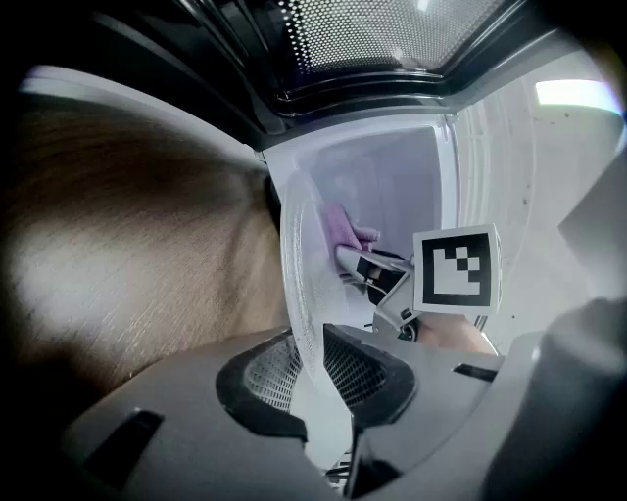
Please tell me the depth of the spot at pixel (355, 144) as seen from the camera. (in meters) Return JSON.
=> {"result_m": 0.292}
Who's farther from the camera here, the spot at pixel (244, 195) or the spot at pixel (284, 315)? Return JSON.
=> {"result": "spot at pixel (284, 315)"}
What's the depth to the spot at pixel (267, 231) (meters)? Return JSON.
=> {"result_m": 0.171}
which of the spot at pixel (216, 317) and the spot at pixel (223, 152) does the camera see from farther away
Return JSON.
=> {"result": "spot at pixel (223, 152)"}
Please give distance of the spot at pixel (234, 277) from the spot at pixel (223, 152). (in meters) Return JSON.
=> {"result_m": 0.115}
